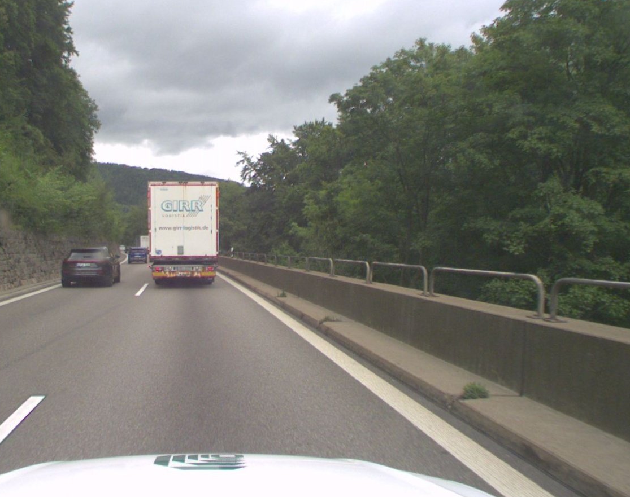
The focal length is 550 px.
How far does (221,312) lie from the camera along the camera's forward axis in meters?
12.8

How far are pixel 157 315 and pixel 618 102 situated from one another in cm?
1181

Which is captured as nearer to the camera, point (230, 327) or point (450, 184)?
point (230, 327)

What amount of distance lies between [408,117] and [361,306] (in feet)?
34.5

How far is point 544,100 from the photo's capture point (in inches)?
638

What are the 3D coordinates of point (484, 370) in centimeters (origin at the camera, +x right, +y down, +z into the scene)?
(168, 127, 633)

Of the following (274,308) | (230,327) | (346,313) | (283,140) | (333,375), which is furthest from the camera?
(283,140)

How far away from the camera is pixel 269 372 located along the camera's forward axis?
22.1 feet

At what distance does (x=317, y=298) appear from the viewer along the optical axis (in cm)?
1349

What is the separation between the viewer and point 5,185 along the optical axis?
725 inches

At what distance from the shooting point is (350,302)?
35.4 feet

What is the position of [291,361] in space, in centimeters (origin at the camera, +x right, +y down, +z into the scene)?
(-38, 150, 747)

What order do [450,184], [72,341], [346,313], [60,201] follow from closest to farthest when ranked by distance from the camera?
[72,341]
[346,313]
[450,184]
[60,201]

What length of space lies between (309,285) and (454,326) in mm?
7541

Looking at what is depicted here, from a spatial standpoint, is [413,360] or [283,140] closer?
[413,360]

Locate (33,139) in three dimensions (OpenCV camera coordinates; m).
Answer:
(-29.67, -11.41, 52.80)

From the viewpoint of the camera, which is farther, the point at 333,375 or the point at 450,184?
the point at 450,184

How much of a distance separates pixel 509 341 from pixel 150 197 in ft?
49.5

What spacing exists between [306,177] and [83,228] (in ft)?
79.0

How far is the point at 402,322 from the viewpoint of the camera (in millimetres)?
8461

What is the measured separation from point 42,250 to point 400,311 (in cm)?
2009

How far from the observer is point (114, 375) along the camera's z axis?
6289 mm

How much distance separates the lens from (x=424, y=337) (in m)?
7.78
